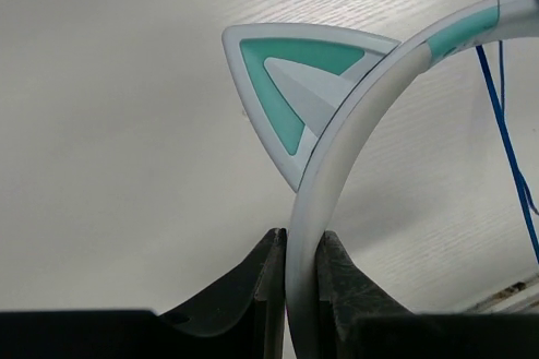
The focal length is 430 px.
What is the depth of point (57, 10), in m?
0.28
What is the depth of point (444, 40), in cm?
12.1
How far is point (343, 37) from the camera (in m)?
0.12
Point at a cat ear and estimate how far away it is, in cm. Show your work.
Location: (296, 71)
Edges: (224, 31), (336, 109)
Span in pixels = sqrt((336 - 224)^2 + (109 - 31)^2) = 136 px
Real span ≈ 4.0 cm
Depth = focal length * real span / span in pixels = 430 * 4.0 / 136 = 12.6 cm
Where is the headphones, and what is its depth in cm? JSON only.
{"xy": [318, 86], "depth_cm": 12.4}
